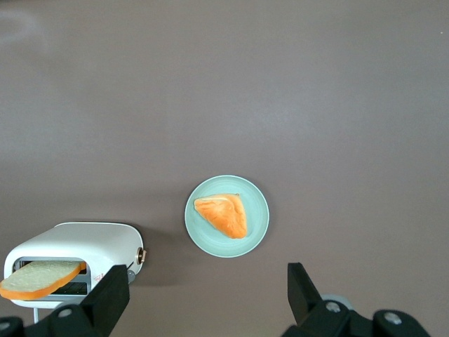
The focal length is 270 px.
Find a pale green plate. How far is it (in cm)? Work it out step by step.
Position in the image: (209, 239)
Endpoints: (184, 216), (269, 216)
Size in pixels = 269 - 184 = 85 px
Real size: about 20.2 cm
Distance from the camera = focal length * real size / size in pixels = 270 * 20.2 / 85 = 64.2 cm
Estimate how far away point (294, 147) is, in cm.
65.0
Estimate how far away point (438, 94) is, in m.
0.64
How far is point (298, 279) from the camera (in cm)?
12.0
